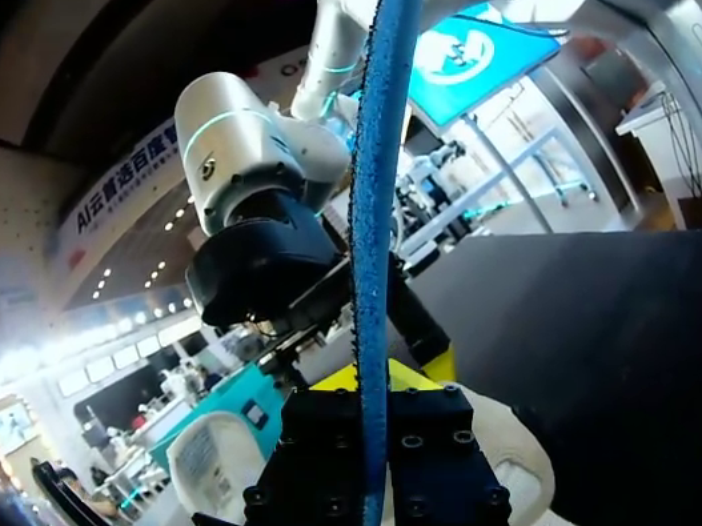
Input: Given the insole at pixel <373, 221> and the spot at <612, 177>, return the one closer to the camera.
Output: insole at pixel <373, 221>
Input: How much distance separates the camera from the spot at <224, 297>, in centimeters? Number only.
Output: 12.8
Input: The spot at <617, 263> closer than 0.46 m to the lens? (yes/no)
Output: Yes.
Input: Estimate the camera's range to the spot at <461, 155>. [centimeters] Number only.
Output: 263.6
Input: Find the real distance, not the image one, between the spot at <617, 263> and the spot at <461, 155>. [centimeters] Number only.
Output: 281.5
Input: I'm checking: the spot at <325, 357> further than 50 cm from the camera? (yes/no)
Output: Yes.
